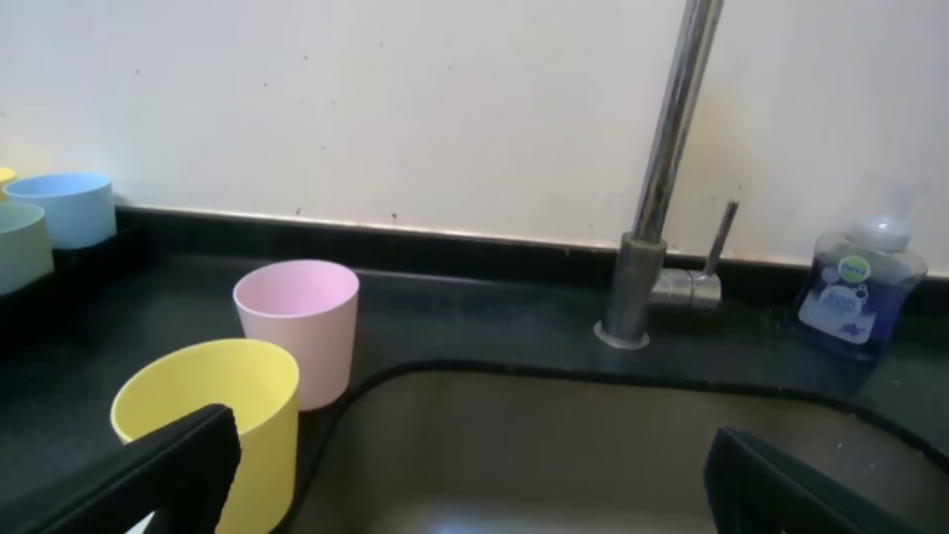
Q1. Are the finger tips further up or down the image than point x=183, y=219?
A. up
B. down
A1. B. down

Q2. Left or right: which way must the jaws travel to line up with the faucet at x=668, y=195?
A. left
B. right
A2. B. right

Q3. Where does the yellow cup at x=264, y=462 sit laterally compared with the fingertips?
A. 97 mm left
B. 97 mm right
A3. A. 97 mm left

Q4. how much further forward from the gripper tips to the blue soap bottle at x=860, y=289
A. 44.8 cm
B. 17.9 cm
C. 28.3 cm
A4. C. 28.3 cm

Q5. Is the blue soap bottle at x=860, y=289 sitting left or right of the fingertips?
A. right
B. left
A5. A. right

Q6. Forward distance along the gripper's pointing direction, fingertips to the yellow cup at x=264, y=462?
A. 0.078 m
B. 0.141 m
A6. A. 0.078 m

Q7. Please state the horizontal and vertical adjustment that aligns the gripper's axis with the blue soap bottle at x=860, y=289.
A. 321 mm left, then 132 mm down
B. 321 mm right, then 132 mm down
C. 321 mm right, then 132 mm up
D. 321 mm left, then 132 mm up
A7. B. 321 mm right, then 132 mm down

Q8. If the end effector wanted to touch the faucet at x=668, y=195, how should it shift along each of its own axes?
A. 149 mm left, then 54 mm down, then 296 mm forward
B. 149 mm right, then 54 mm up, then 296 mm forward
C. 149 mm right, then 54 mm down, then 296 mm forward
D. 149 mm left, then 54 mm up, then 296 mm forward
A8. C. 149 mm right, then 54 mm down, then 296 mm forward

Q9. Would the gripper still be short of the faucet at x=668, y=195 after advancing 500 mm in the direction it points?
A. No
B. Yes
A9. A. No

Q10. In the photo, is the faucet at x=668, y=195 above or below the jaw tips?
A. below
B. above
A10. B. above

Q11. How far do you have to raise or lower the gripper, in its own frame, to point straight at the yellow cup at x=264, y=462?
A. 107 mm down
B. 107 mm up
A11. A. 107 mm down

